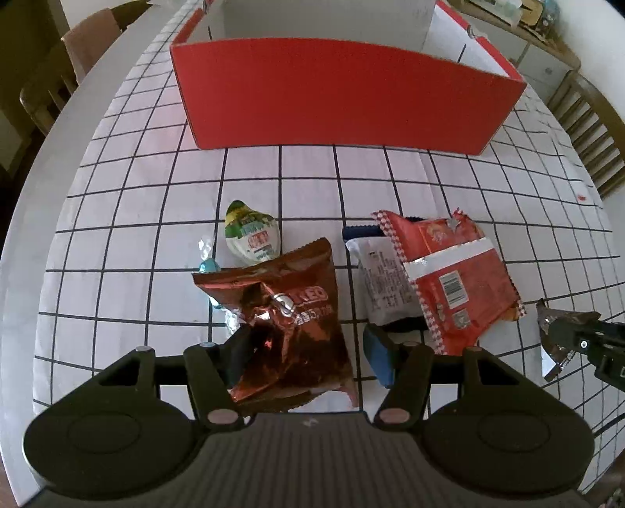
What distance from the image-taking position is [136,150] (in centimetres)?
23.3

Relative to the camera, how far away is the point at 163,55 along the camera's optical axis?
30.6 cm

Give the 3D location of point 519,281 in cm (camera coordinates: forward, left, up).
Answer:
(20.7, -18.4, -1.9)

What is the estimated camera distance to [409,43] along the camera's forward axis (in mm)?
307

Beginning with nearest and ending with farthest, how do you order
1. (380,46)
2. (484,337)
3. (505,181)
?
(380,46), (484,337), (505,181)

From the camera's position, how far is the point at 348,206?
22.1cm

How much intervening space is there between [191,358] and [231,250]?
0.114m

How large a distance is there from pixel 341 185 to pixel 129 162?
19.8 centimetres

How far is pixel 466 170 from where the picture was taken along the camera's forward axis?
0.817 ft

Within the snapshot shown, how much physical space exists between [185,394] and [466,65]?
29.2 cm

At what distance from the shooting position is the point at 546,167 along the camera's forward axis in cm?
27.1

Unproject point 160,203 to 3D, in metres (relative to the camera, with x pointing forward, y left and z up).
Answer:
(0.212, 0.121, 0.046)

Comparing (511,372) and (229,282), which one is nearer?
(511,372)

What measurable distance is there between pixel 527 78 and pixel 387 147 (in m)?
0.954

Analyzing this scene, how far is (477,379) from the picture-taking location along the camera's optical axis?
0.068 meters

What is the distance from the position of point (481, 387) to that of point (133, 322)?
20.4 cm

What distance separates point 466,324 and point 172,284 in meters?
0.191

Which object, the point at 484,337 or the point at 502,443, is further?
the point at 484,337

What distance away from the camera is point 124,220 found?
204 millimetres

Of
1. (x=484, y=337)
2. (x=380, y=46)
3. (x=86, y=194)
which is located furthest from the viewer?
(x=86, y=194)

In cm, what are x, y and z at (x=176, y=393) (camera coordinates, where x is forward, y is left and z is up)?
(16.0, 8.5, -8.5)

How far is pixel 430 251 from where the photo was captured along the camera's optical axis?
15.5 centimetres
